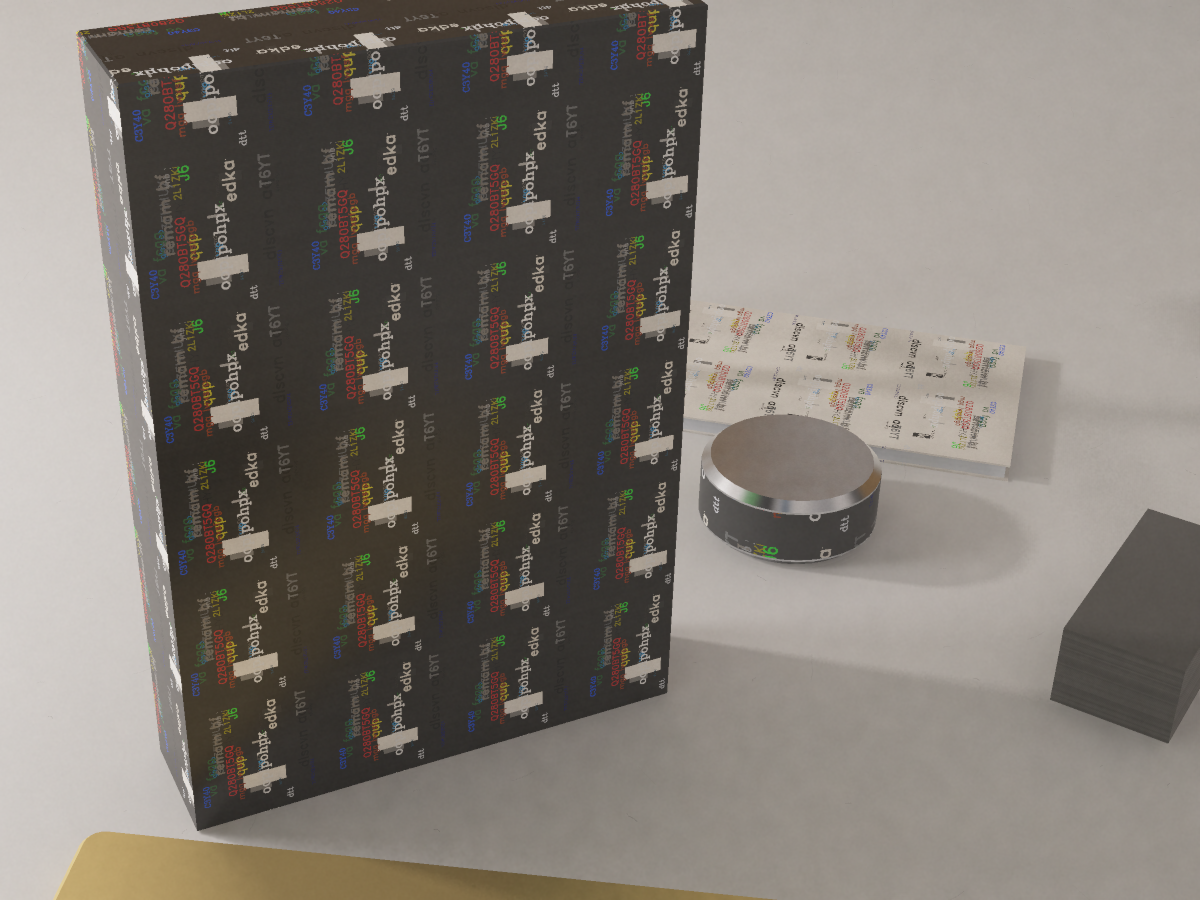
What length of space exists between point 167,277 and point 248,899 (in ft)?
0.75

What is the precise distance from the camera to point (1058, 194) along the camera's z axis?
49.93 inches

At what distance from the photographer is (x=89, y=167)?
126.1cm

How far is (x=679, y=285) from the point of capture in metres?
0.71

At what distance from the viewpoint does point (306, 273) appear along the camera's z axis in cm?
64.2

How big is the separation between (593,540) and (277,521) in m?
0.13

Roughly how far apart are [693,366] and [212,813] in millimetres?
404

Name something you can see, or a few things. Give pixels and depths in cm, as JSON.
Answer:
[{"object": "book", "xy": [858, 385], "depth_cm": 102.8}, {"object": "can", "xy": [789, 489], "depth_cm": 89.2}]

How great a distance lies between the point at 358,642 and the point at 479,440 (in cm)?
9.1

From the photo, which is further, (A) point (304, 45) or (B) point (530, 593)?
(B) point (530, 593)

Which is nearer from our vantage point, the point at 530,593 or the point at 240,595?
the point at 240,595

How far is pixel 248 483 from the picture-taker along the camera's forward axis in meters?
0.67

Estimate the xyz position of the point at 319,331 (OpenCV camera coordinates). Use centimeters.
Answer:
(-9.4, -4.0, 65.6)

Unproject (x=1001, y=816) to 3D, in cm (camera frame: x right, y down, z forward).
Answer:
(15.7, 14.3, 76.0)

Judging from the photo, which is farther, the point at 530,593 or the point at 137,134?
the point at 530,593

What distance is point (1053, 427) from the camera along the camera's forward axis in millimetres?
1015

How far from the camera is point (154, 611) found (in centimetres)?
72.1

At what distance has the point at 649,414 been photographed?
0.74 m
